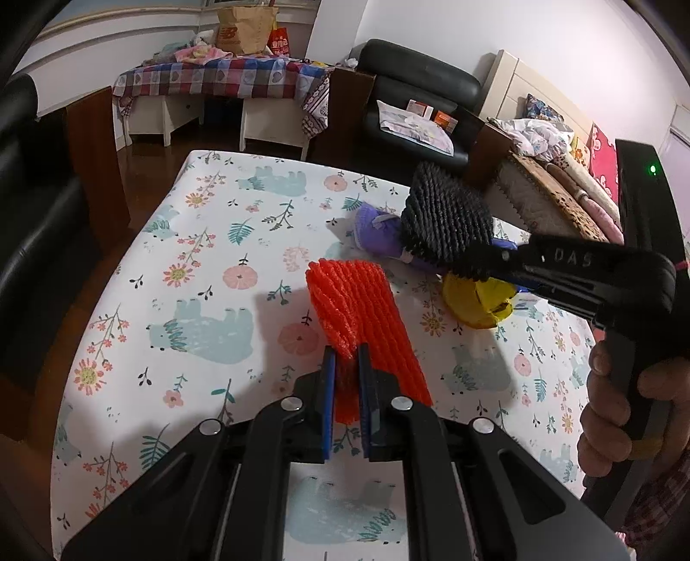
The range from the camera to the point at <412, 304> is 0.192 meters.
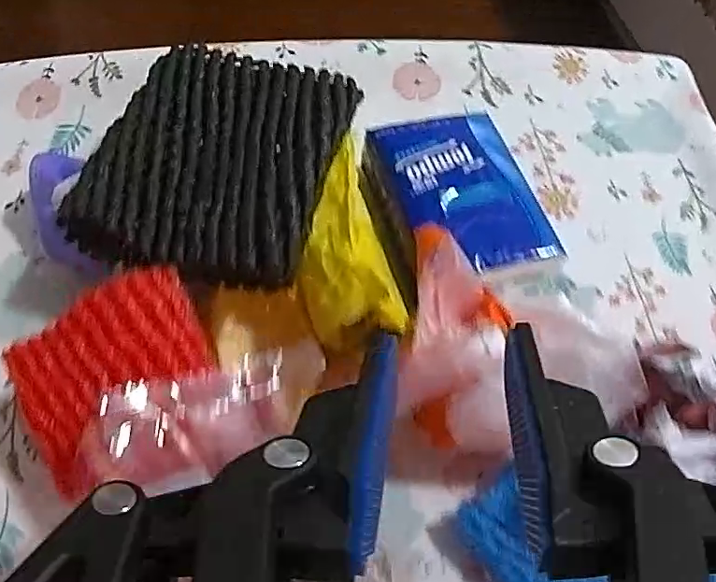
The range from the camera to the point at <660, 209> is 0.239 meters.
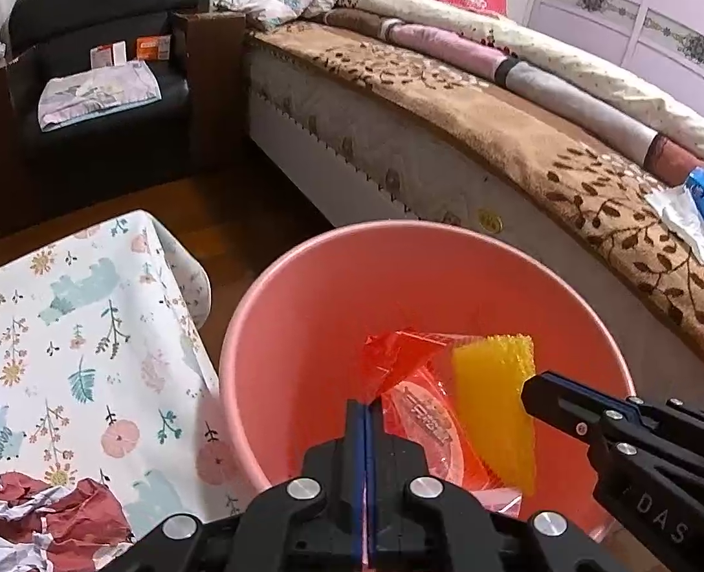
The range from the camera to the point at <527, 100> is 0.658 meters.
